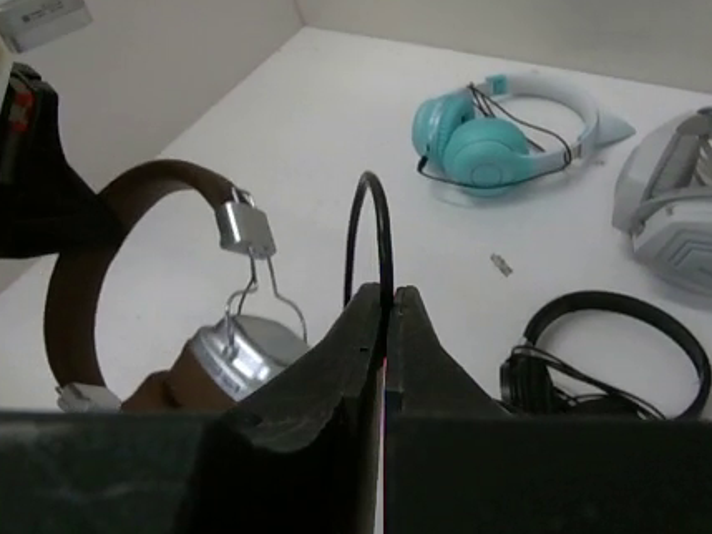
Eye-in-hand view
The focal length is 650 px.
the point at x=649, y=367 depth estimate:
52 cm
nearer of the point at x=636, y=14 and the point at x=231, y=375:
The point at x=231, y=375
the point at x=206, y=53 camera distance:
93 cm
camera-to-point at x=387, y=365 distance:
10 cm
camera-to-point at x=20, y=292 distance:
82 cm
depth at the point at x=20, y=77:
33 cm
